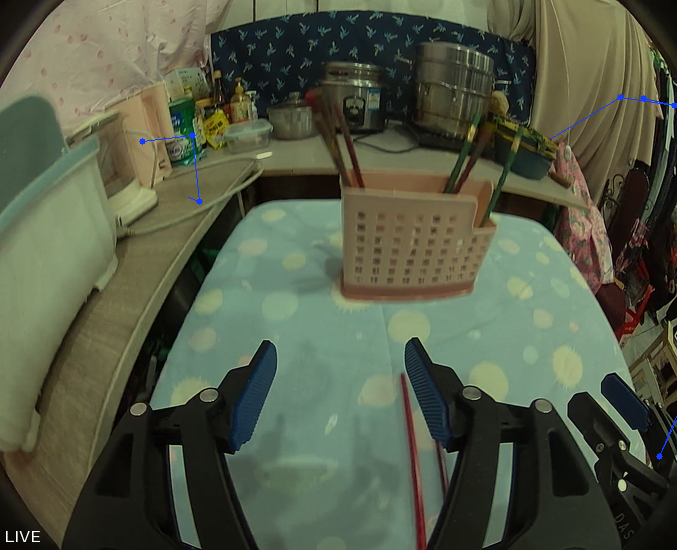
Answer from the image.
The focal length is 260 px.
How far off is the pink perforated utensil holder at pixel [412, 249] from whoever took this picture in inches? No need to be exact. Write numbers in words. eleven inches
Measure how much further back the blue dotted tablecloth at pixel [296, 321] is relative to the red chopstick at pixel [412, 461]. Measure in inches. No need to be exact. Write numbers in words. five inches
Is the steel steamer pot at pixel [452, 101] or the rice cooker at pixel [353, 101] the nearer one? the steel steamer pot
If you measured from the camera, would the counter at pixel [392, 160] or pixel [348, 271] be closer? pixel [348, 271]
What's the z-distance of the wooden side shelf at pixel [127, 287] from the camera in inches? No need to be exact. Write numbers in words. ten inches
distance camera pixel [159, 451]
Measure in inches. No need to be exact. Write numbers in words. two inches
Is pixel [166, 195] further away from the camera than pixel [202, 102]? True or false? false
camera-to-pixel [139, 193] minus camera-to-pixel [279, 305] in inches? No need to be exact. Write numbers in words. three inches
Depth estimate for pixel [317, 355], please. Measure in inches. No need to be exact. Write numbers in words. eleven inches
